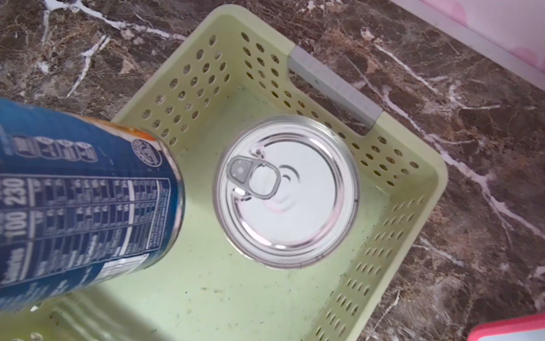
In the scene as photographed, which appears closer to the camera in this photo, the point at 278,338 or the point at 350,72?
the point at 278,338

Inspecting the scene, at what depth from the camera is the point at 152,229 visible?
14.6 centimetres

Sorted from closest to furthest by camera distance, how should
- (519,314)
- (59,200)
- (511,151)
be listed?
(59,200)
(519,314)
(511,151)

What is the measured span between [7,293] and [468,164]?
1.117 ft

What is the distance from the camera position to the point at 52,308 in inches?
10.42

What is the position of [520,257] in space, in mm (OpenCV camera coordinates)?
(242, 79, 258)

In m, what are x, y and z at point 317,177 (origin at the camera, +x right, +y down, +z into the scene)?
(0.028, 0.004, 0.176)

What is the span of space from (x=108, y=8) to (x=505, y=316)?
19.30 inches

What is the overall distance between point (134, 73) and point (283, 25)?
161mm

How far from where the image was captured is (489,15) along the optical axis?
1.039 ft

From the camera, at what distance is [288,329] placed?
0.830ft

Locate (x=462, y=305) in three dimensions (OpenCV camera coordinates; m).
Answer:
(0.178, 0.117, 0.250)

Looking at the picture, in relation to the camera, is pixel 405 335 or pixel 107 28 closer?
pixel 405 335

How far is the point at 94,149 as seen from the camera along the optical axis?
0.124 metres

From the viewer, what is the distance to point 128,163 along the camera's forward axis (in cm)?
13.6

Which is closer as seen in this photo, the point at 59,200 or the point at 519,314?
the point at 59,200

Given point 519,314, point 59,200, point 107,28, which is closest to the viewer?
point 59,200

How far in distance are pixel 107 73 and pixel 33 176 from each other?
26.3 cm

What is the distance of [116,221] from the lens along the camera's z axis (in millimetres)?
127

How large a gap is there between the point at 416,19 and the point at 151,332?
397mm

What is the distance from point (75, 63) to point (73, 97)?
3.4cm

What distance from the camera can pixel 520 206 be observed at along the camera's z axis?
0.270 metres

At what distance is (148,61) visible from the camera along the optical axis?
1.068 feet
